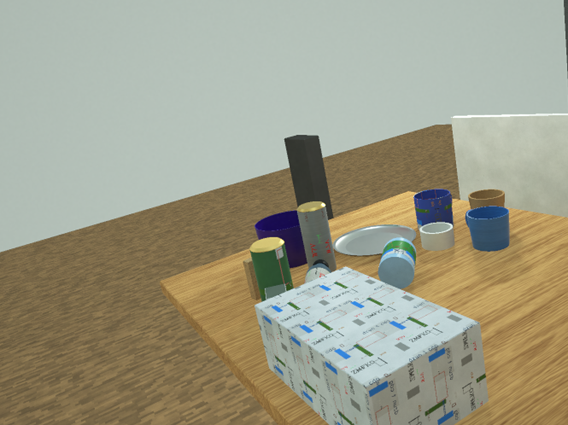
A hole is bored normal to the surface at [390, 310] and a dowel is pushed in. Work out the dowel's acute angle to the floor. 90°
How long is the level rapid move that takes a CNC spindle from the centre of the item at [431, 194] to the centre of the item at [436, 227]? 0.107 metres
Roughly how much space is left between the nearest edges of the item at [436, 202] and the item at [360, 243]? 0.021 metres
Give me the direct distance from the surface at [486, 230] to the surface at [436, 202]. 0.154 metres
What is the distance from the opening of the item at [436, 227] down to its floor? 0.030 metres
